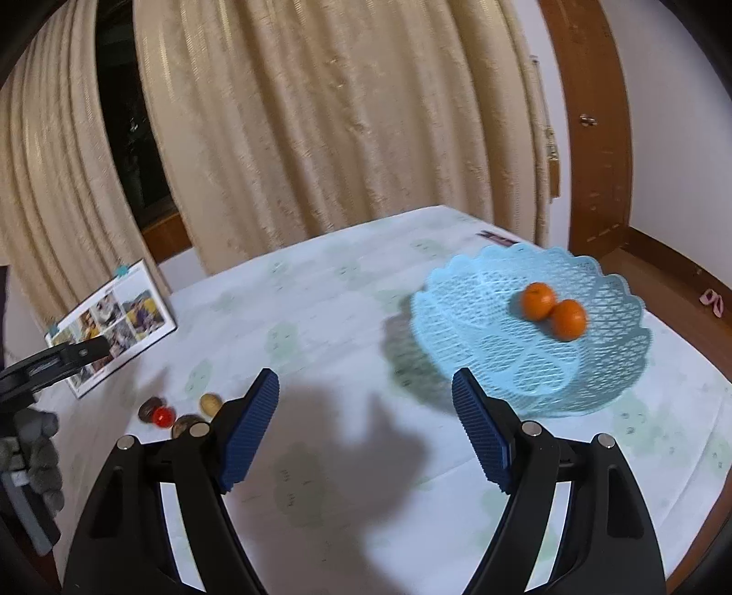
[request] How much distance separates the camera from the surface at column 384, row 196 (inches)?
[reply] It's 28 inches away.
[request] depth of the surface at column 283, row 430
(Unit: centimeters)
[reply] Maybe 22 centimeters.
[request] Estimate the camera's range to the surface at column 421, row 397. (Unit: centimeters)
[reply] Looks like 22 centimeters.
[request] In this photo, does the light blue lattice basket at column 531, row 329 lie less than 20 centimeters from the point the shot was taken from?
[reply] no
